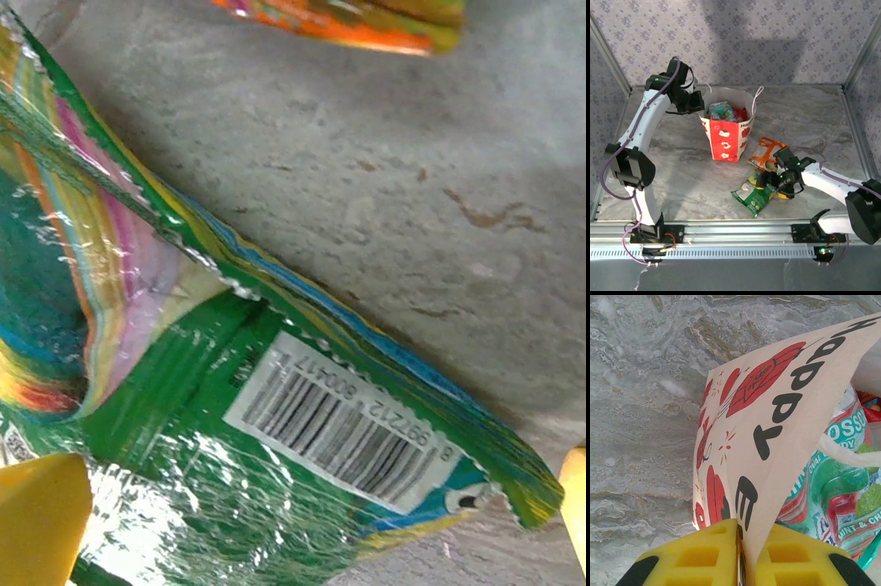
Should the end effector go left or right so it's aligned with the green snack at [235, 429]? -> Left.
